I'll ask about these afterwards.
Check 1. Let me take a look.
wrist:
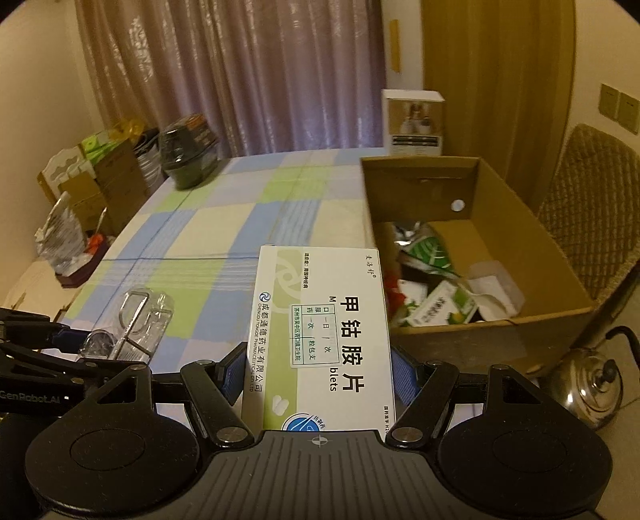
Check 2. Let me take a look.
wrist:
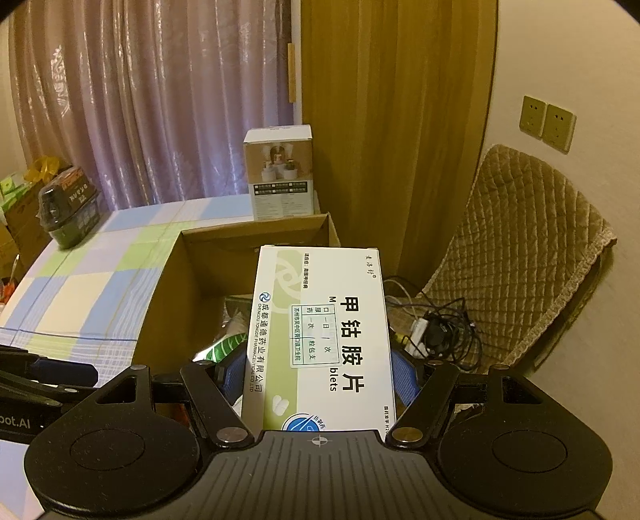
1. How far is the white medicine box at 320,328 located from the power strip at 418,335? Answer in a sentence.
It's about 60.6 centimetres.
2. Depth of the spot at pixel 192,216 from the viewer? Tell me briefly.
66.3 centimetres, roughly.
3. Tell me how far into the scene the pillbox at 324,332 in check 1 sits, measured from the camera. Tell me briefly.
13.2 centimetres.
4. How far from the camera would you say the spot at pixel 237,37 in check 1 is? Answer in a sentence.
It's 114.8 centimetres away.
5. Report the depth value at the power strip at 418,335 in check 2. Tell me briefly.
67.9 centimetres or so.
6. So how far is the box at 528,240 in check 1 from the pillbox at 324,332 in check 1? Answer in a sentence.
I'd say 32.7 centimetres.
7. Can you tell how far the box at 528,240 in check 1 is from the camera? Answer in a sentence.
It's about 31.2 centimetres away.
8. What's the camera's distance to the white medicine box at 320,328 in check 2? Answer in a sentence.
I'd estimate 13.3 centimetres.
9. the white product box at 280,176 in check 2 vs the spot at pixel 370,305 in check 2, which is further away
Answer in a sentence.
The white product box at 280,176 in check 2 is the farther one.
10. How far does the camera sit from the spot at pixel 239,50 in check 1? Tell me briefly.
120.2 centimetres from the camera.
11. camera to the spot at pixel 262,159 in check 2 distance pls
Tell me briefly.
About 53.5 centimetres from the camera.
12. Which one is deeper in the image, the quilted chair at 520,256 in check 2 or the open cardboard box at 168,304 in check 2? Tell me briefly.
Farther: the quilted chair
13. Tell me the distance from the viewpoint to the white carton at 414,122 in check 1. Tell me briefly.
57.5 centimetres or so.
